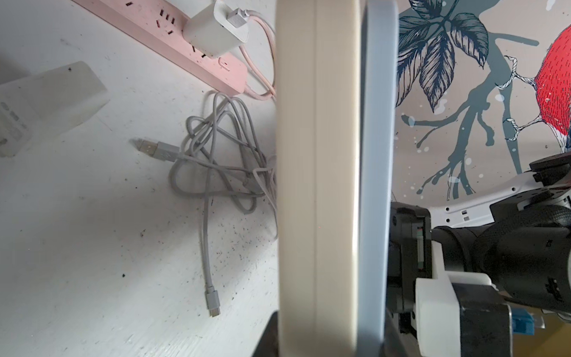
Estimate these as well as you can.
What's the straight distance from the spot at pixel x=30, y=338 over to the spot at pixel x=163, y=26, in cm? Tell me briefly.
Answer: About 27.1 centimetres.
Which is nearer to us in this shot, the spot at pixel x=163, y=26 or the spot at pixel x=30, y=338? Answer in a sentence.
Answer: Pretty sure it's the spot at pixel x=30, y=338.
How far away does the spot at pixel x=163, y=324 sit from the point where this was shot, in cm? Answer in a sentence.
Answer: It's about 27.4 centimetres away.
